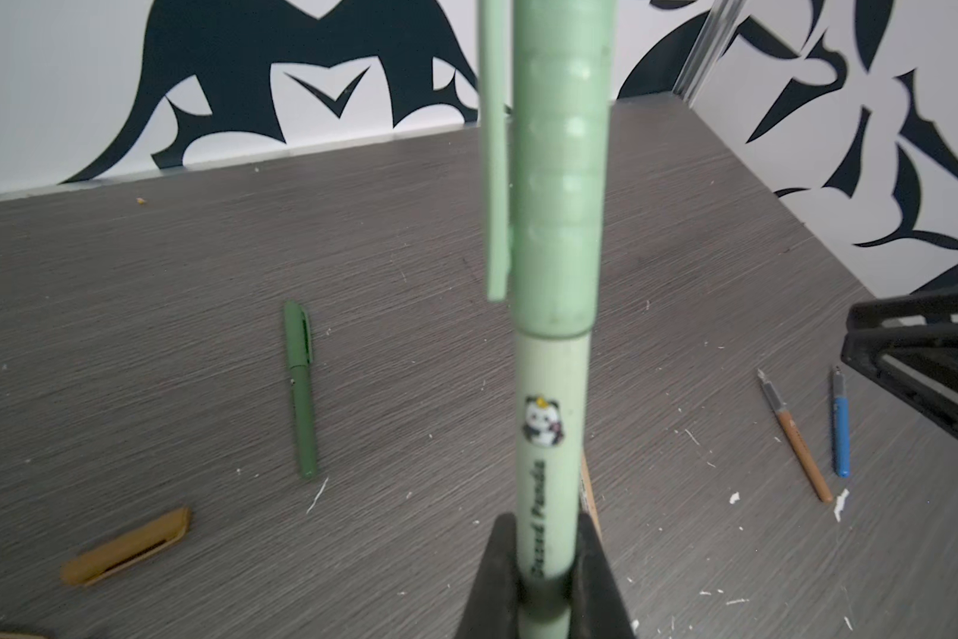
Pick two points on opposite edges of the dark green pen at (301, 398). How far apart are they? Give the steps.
Physical size: about 13.7 cm
Edges: (295, 302), (306, 478)
Apparent size = sqrt((306 - 295)^2 + (478 - 302)^2) = 176 px
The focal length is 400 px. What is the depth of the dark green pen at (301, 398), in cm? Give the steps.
Depth = focal length * physical size / apparent size = 400 * 13.7 / 176 = 31.1 cm
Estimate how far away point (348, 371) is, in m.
0.332
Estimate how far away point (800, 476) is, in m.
0.377
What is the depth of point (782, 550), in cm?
33.8
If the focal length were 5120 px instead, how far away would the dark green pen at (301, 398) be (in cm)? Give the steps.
Depth = focal length * physical size / apparent size = 5120 * 13.7 / 176 = 398.5 cm
